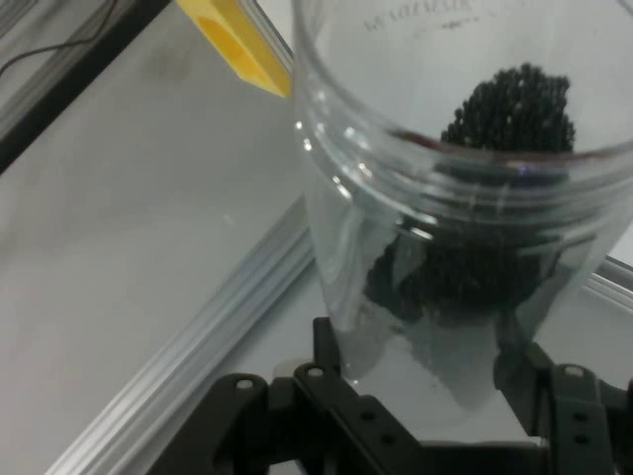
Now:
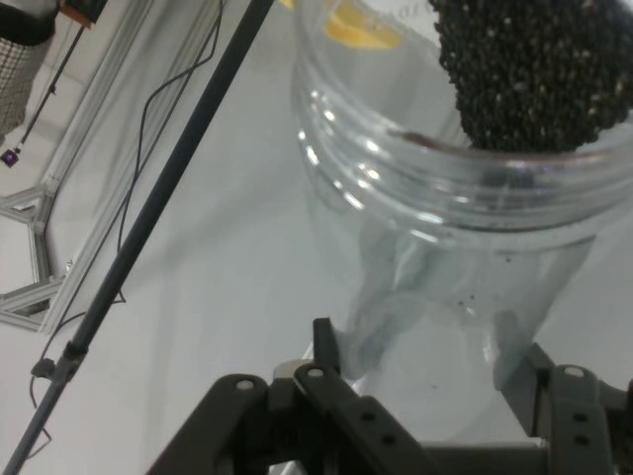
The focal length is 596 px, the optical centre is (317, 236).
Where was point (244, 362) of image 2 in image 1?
[50, 389]
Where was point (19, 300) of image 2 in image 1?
out of view
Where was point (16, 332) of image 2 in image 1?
out of view
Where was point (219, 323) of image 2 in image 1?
[31, 339]
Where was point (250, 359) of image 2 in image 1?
[58, 386]
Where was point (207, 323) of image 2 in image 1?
[17, 336]
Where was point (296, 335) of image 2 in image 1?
[117, 369]
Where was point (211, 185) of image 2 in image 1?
[63, 186]
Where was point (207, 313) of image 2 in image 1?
[20, 325]
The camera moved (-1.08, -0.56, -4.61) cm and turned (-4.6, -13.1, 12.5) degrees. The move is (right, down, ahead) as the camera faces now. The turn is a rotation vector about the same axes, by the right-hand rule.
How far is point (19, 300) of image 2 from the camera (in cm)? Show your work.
Same point in image 1: out of view, so can't triangulate
Estimated depth ≈ 208.7 cm
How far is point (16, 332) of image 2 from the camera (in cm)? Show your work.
Same point in image 1: out of view, so can't triangulate
Estimated depth ≈ 205.8 cm
